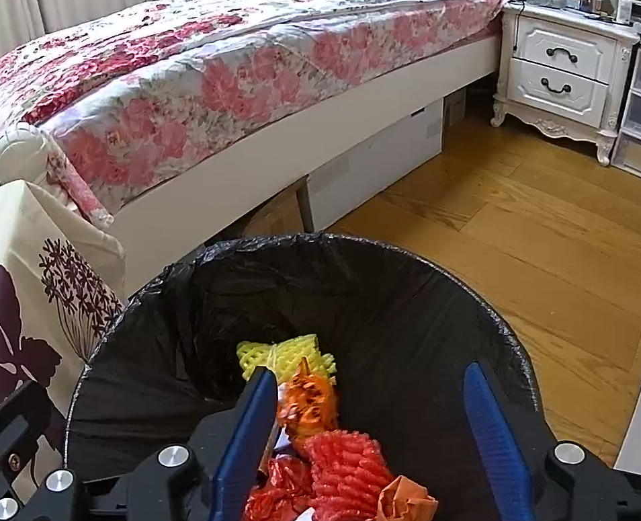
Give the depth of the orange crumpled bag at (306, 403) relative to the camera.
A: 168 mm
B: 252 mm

B

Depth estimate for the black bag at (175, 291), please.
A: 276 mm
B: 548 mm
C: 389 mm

A

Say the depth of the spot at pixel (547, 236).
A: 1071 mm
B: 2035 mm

A

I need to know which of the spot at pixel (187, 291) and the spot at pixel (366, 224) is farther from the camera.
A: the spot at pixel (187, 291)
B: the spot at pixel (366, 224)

B

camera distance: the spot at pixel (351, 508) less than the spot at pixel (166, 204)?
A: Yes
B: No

A

